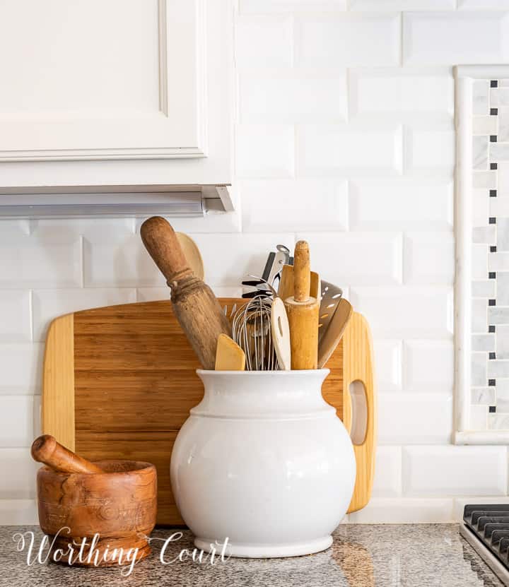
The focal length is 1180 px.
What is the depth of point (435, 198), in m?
1.727
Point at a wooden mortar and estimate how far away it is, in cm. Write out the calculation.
Position in the image: (95, 503)
Edges: (32, 452), (149, 547)
Span in the image = √((149 - 32)² + (547 - 452)²) = 151 px
Physical span ≈ 18.5 cm
Depth = focal length × physical span / span in the image = 1180 × 18.5 / 151 = 144.6 cm
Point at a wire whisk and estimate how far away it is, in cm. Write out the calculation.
Position in the image: (256, 334)
Edges: (251, 299), (261, 370)
Span in the image = √((261 - 251)² + (370 - 299)²) = 72 px
Physical span ≈ 9.5 cm
Depth = focal length × physical span / span in the image = 1180 × 9.5 / 72 = 155.7 cm
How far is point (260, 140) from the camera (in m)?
1.725
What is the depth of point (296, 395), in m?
1.509
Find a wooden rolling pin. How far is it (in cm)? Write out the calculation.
Position in the image: (186, 291)
Edges: (151, 217), (213, 367)
Span in the image = √((213 - 151)² + (367 - 217)²) = 162 px
Physical span ≈ 21.4 cm
Depth = focal length × physical span / span in the image = 1180 × 21.4 / 162 = 155.9 cm
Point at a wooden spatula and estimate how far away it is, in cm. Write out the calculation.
Position in the image: (334, 332)
Edges: (318, 368), (347, 301)
Span in the image = √((347 - 318)² + (368 - 301)²) = 73 px
Physical span ≈ 9.7 cm
Depth = focal length × physical span / span in the image = 1180 × 9.7 / 73 = 156.8 cm
